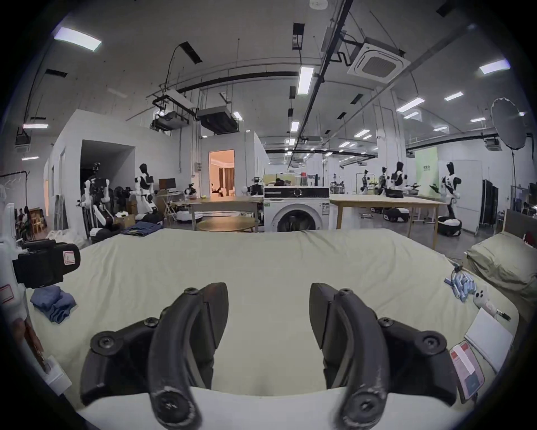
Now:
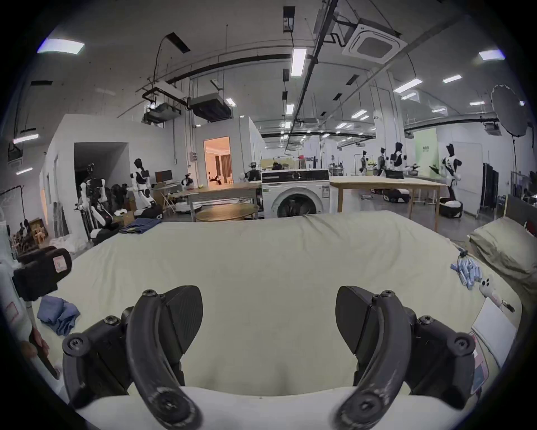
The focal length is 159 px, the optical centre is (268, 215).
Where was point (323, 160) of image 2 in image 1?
[325, 178]
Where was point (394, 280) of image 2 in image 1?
[388, 293]
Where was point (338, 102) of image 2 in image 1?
[342, 121]
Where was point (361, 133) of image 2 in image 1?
[363, 152]
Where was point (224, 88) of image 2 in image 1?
[232, 101]
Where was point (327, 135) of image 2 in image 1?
[330, 153]
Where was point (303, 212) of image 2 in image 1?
[302, 228]
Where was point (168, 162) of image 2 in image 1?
[172, 170]
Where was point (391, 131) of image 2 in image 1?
[393, 150]
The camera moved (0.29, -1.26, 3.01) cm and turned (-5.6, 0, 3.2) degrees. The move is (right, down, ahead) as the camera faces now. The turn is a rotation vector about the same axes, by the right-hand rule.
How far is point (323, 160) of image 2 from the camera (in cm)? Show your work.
Same point in image 1: (325, 178)
Lens distortion: small
Corrected for the turn = (325, 178) rotated by (5.6, 0, -3.2) degrees = (324, 158)
Shift in y = 158 − 160 = -2 px, too small to triangulate
Depth ≈ 725.9 cm
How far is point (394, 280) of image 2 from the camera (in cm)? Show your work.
Same point in image 1: (388, 293)
Lens distortion: too large to triangulate
Depth ≈ 31.8 cm
